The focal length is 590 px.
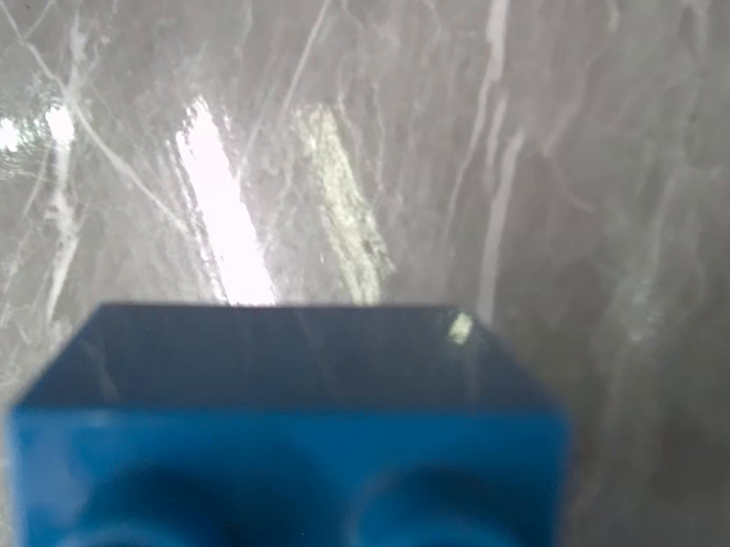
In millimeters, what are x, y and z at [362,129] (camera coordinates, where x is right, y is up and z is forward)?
(-1, 26, 112)

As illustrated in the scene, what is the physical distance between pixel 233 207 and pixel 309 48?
0.112 ft

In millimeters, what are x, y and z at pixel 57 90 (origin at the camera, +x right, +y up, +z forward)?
(-76, 43, 134)

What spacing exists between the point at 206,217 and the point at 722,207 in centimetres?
9.3

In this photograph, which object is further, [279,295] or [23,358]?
[23,358]

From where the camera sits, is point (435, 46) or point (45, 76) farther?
point (45, 76)

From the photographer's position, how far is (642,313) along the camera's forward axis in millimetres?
103

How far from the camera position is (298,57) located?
0.12 metres

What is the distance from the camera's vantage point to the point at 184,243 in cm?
12.7

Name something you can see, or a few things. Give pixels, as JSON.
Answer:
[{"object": "blue brick", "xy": [291, 505]}]

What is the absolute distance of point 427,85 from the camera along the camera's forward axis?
108 mm

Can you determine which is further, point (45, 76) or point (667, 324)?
point (45, 76)

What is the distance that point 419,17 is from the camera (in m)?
0.11

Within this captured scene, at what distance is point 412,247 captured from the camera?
0.368 feet

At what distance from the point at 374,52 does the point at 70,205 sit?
0.08m

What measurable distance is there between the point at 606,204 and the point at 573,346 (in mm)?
23

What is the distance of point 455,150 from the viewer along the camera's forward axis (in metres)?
0.11

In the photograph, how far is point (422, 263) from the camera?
0.11 m
